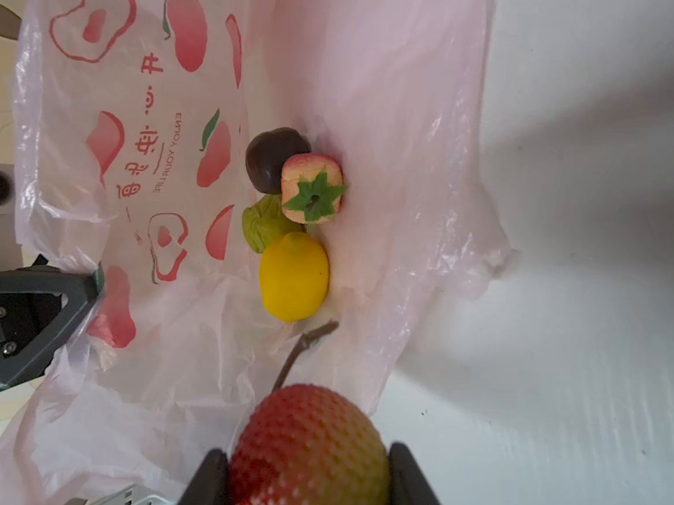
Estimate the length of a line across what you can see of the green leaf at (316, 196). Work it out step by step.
True size ≈ 3.0 cm
Opposite edges: (298, 185), (333, 208)
Size in the image = √((333 − 298)² + (208 − 185)²) = 42 px
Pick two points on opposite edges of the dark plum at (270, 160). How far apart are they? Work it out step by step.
True size ≈ 6.0 cm
Opposite edges: (252, 184), (294, 129)
Size in the image = √((294 − 252)² + (184 − 129)²) = 69 px
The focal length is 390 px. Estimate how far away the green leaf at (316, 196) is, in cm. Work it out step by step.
Distance = focal length × true size / size in the image = 390 × 3.0 / 42 = 27.9 cm
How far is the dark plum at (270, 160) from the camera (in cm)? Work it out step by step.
Distance = focal length × true size / size in the image = 390 × 6.0 / 69 = 33.9 cm
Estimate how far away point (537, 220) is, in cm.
13.7
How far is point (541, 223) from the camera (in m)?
0.136
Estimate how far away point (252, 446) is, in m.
0.088
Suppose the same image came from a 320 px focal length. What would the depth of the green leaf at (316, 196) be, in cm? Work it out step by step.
Distance = focal length × true size / size in the image = 320 × 3.0 / 42 = 22.9 cm
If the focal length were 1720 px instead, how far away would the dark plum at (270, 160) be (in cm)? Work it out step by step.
Distance = focal length × true size / size in the image = 1720 × 6.0 / 69 = 149.6 cm
